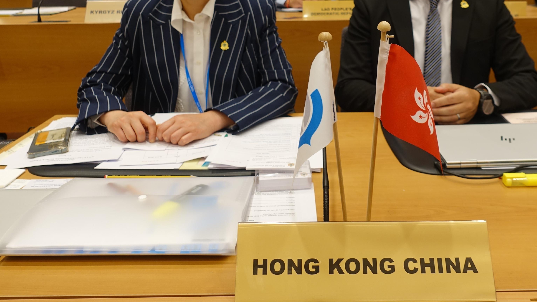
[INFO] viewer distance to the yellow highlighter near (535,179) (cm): 100
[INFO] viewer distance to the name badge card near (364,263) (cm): 77
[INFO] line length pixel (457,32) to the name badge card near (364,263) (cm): 90
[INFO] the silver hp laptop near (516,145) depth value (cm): 112
